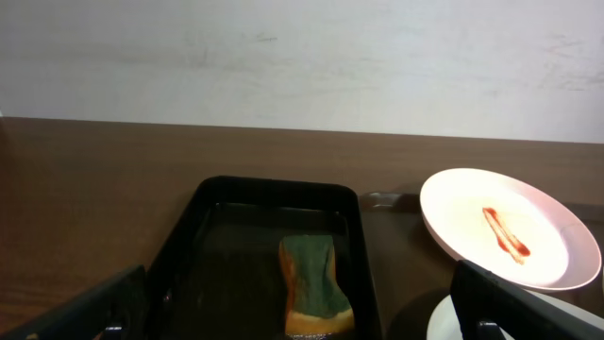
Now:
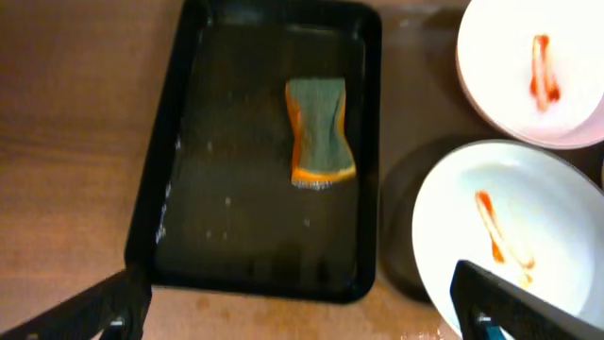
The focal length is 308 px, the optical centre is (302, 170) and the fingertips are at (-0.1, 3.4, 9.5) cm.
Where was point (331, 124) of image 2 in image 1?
[323, 271]
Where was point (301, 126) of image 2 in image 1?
[294, 273]
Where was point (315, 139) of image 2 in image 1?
[309, 282]
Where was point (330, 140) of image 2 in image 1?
[324, 284]
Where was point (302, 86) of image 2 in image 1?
[294, 240]
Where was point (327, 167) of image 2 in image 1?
[323, 310]
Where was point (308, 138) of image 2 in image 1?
[301, 282]
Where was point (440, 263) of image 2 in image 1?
out of view
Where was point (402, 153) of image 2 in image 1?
[399, 308]
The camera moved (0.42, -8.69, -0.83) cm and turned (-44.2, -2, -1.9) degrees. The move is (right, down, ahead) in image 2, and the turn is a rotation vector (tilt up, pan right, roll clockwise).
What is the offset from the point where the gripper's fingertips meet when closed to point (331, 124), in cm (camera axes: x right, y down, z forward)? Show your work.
In image 1: (323, 271)
Lens distortion: small
With the camera's turn undone = (323, 271) rotated by (44.2, 2, 1.9) degrees = (337, 20)
Shift in y = 20 − 124 = -104 px
Pixels from centre = 20 − 170 = -150 px
Depth = (focal length × move down − pixels from centre × move ahead) / shift = (308 × (-8.69) − (-150) × (-0.83)) / (-104) = (-2676.52 − 124.5) / (-104) = -2801.02 / (-104) = 26.9 cm
Right of the camera = (x − centre x) × depth / focal length = (331 − 302) × 26.9 / 308 = 2.5 cm
Down from the camera = (y − centre y) × depth / focal length = (124 − 170) × 26.9 / 308 = -4.0 cm
Offset = (right, down, depth) − fingertips = (2.5, -4.0, 26.9) − (-0.1, 3.4, 9.5) = (2.6, -7.4, 17.4) cm
Would the fingertips close on that exact spot? no
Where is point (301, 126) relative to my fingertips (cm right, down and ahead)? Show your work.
In image 1: (294, 273)
Lens distortion: small
With the camera's turn undone = (294, 273) rotated by (44.2, 2, 1.9) degrees = (306, 22)
Shift in y = 22 − 126 = -104 px
Pixels from centre = 22 − 170 = -148 px
Depth = (focal length × move down − pixels from centre × move ahead) / shift = (308 × (-8.69) − (-148) × (-0.83)) / (-104) = (-2676.52 − 122.84) / (-104) = -2799.36 / (-104) = 26.9 cm
Right of the camera = (x − centre x) × depth / focal length = (301 − 302) × 26.9 / 308 = -0.1 cm
Down from the camera = (y − centre y) × depth / focal length = (126 − 170) × 26.9 / 308 = -3.8 cm
Offset = (right, down, depth) − fingertips = (-0.1, -3.8, 26.9) − (-0.1, 3.4, 9.5) = (0.0, -7.2, 17.4) cm
Would the fingertips close on that exact spot? no
